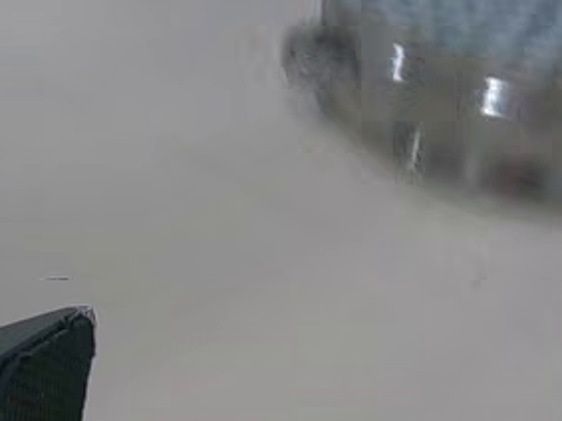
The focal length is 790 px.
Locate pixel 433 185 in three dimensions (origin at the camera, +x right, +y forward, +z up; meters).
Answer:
(0.065, 0.332, 0.010)

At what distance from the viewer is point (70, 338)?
0.299ft

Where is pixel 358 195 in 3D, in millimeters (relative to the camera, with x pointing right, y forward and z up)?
(31, 319, 6)

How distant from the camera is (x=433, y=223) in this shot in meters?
0.307

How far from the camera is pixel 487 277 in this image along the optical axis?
0.280m

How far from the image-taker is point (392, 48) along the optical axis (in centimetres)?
32.9

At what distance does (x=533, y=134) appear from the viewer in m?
0.319

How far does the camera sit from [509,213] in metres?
0.319

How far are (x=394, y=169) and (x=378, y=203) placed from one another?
30 millimetres

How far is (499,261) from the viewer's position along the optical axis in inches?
11.40

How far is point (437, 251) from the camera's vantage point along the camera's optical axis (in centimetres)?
29.1

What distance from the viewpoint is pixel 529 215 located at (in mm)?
320

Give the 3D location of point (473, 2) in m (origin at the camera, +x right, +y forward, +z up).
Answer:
(0.099, 0.405, 0.106)
